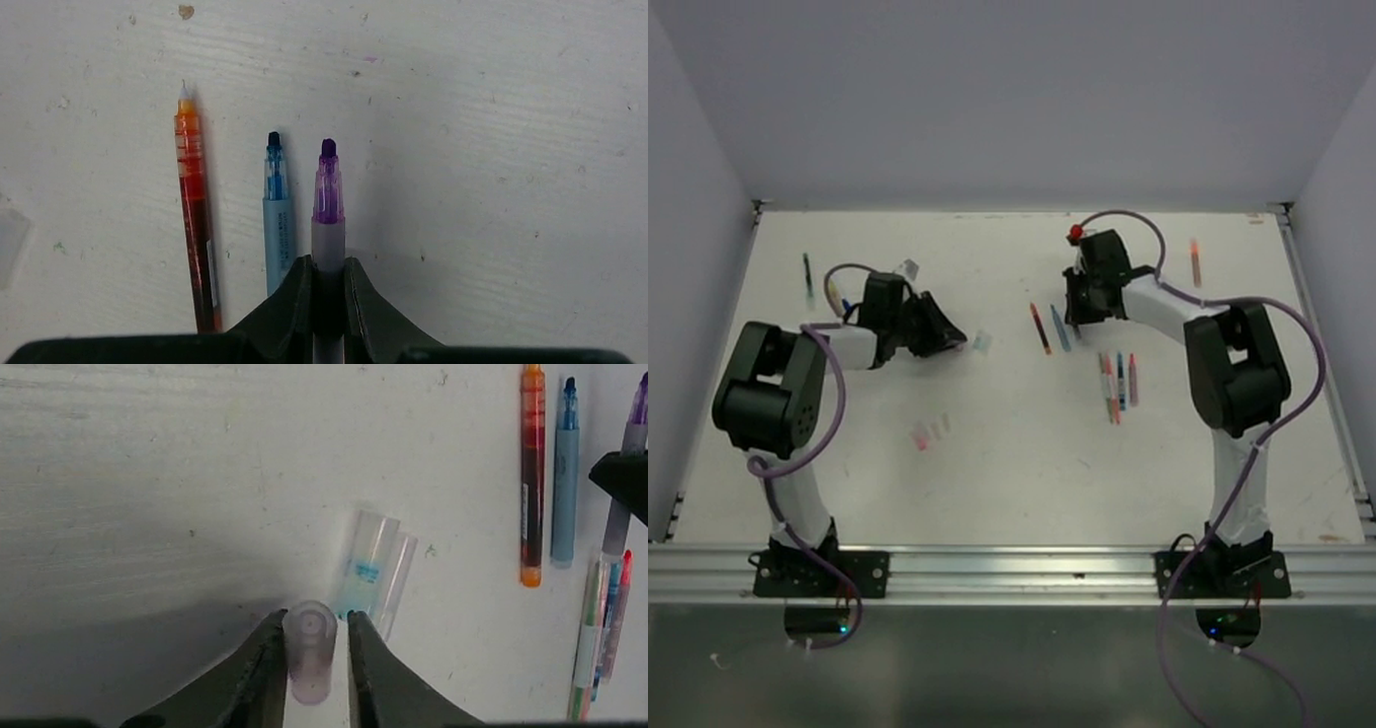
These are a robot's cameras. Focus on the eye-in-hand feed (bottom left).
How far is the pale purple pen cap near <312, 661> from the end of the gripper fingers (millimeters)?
17 mm.
